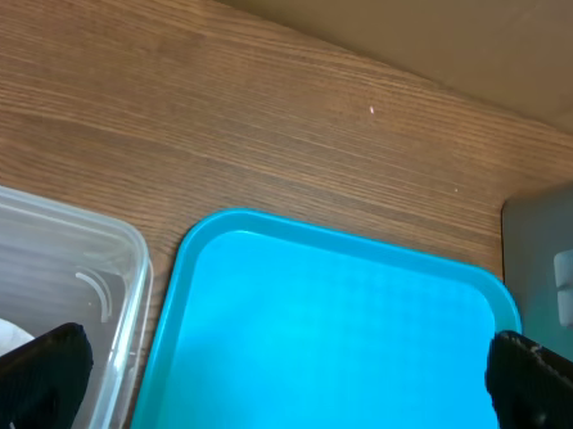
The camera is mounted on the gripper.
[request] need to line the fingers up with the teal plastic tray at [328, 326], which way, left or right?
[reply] right
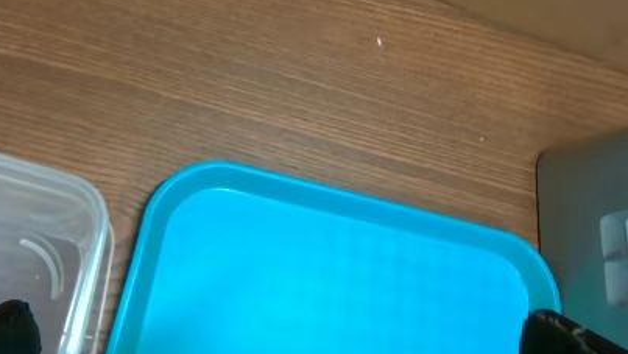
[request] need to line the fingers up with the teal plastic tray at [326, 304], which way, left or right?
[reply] right
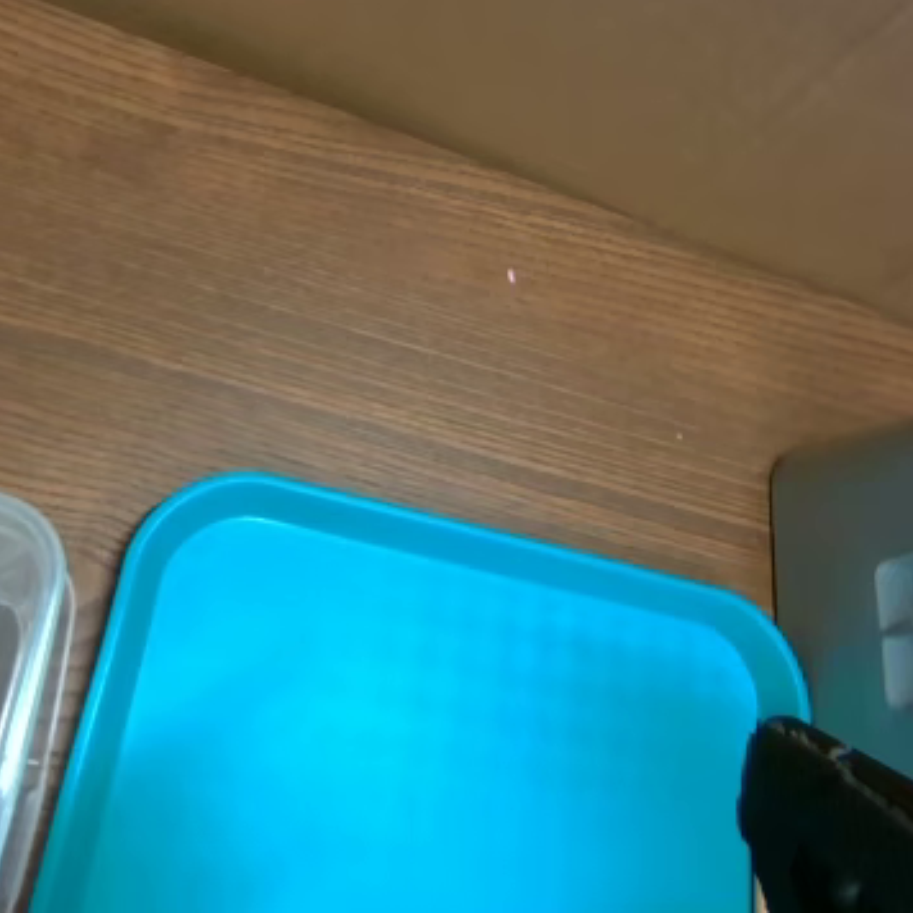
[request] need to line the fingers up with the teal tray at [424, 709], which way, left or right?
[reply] right
